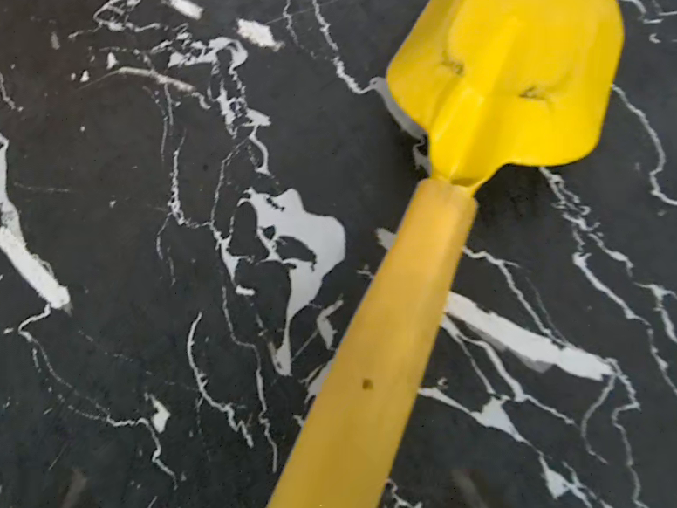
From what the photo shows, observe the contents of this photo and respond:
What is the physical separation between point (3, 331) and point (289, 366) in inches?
3.84

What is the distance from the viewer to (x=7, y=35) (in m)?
0.23

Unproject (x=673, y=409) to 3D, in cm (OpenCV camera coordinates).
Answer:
(9.0, 3.8, 17.9)

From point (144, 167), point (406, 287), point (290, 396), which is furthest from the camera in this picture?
point (144, 167)

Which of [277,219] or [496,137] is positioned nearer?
[496,137]

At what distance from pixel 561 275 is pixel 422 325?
55 millimetres

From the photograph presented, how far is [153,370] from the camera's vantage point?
0.612 feet

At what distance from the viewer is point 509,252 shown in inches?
7.59

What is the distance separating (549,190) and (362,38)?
0.08 metres

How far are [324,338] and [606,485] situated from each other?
83 millimetres

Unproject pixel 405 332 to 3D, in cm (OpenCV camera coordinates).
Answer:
(1.6, 1.8, 15.9)

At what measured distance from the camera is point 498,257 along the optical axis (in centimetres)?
19.2

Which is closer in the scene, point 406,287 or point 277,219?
point 406,287

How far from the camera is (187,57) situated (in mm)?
219

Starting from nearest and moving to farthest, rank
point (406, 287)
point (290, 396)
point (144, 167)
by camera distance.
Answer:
point (406, 287) < point (290, 396) < point (144, 167)

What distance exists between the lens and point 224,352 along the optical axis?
0.616ft

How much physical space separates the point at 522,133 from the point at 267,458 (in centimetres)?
11.4

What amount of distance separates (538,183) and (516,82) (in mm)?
36

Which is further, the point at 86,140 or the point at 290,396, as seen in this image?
the point at 86,140

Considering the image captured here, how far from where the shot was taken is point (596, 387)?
182mm

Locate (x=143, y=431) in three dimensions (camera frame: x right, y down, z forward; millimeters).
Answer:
(-60, 49, 182)

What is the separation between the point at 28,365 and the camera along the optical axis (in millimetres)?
188

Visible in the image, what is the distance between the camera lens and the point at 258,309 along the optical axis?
0.626 ft
